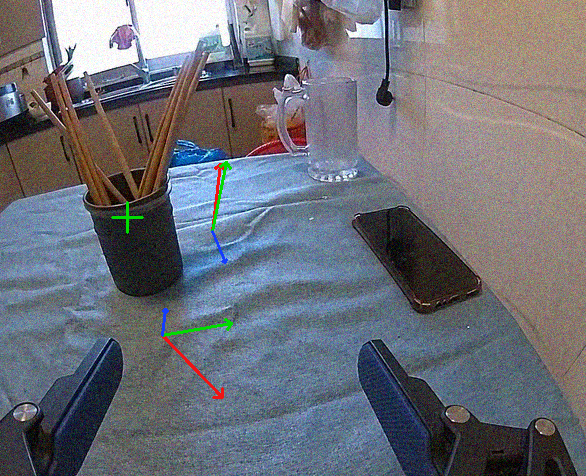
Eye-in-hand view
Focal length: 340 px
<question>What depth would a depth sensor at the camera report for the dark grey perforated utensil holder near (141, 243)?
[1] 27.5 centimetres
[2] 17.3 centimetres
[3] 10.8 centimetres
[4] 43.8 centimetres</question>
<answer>1</answer>
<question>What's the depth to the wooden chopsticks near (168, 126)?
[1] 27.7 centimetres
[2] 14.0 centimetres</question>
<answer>1</answer>
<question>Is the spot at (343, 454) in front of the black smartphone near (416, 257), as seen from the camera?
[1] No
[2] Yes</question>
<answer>2</answer>
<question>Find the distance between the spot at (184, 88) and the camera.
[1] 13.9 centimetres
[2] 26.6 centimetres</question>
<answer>2</answer>
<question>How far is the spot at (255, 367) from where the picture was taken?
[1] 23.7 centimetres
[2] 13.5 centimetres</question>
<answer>1</answer>
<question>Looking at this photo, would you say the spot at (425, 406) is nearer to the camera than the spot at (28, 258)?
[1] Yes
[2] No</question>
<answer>1</answer>
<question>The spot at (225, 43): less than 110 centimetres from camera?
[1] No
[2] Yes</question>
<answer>1</answer>
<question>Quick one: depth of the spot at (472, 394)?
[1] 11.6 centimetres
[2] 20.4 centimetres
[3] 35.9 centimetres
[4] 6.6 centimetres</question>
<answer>2</answer>
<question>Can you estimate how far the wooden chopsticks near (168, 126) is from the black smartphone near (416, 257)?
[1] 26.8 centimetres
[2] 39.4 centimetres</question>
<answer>1</answer>
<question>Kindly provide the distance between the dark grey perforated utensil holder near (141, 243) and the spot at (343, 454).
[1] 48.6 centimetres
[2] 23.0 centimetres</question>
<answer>2</answer>
